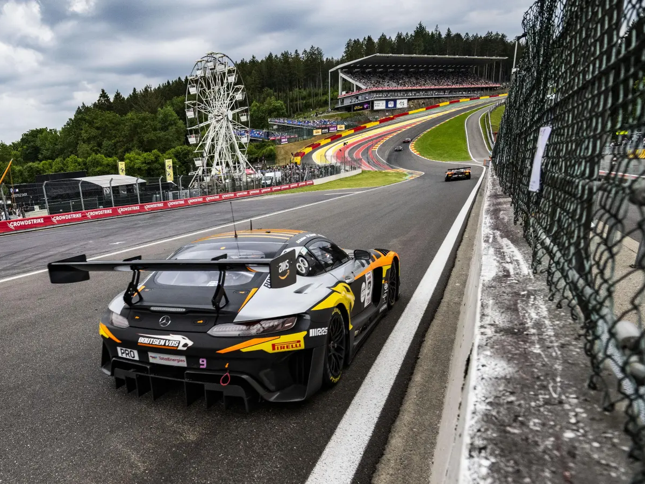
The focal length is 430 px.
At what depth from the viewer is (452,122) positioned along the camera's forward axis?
71.8 meters

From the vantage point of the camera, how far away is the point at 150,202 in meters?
23.1

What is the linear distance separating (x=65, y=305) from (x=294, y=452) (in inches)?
167

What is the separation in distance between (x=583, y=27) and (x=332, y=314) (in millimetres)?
2324

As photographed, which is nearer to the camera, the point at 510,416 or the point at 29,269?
the point at 510,416

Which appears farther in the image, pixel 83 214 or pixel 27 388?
pixel 83 214

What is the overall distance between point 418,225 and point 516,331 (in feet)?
28.0

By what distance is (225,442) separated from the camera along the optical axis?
2692 millimetres

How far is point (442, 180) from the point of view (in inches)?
1156

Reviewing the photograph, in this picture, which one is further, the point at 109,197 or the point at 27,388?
the point at 109,197

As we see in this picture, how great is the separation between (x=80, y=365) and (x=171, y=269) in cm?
164

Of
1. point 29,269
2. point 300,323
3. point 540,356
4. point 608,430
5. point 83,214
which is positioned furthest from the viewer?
point 83,214

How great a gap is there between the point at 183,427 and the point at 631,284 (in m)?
4.74

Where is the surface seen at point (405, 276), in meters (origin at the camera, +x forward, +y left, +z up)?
(6.16, -1.19, -0.49)

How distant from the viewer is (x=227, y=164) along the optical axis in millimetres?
41040

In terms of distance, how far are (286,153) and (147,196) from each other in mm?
47056

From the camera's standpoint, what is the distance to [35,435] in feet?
9.34

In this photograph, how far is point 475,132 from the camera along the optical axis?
209 ft

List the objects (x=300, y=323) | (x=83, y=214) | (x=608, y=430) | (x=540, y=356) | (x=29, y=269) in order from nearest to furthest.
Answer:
(x=608, y=430)
(x=540, y=356)
(x=300, y=323)
(x=29, y=269)
(x=83, y=214)

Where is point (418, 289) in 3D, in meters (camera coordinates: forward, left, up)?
(5.52, -1.23, -0.60)

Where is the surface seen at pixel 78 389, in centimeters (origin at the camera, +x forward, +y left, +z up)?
(342, 187, -113)

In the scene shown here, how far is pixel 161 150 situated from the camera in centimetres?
7888

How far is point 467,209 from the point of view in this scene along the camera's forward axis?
44.7ft
